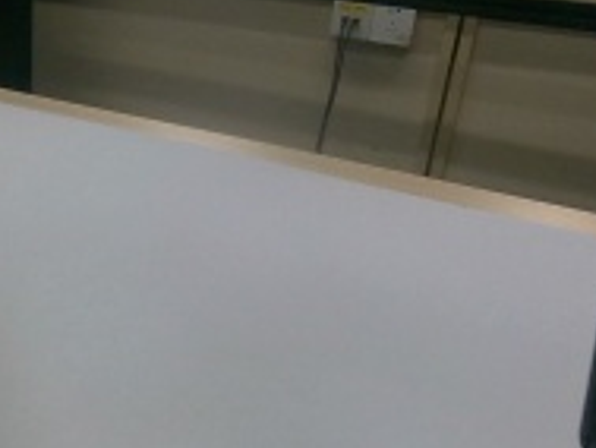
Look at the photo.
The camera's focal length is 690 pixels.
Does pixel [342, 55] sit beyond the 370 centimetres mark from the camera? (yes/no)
No
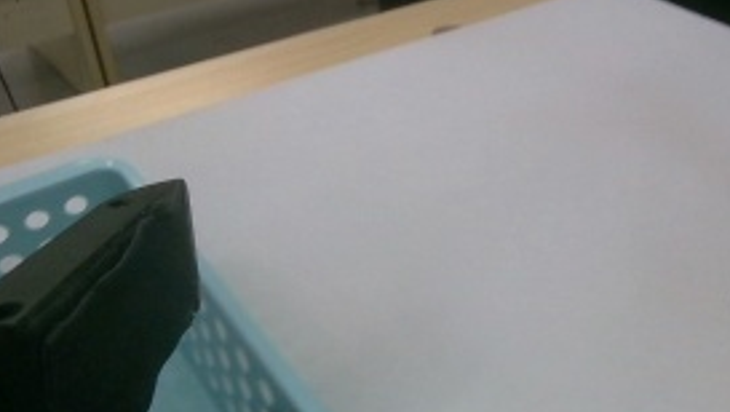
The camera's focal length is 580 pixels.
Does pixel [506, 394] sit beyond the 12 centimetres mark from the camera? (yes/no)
Yes
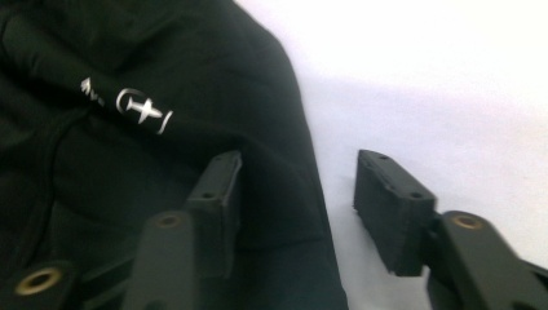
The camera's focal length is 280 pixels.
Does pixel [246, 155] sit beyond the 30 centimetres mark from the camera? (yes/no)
No
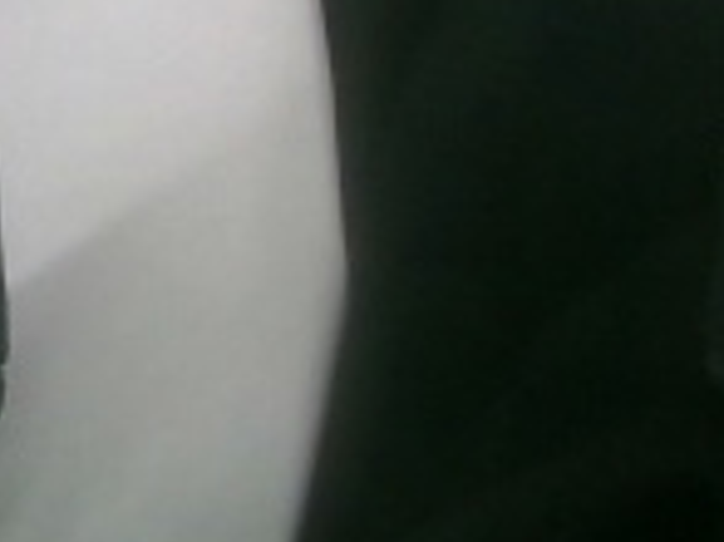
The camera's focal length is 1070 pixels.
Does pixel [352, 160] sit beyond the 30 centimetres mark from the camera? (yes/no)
No
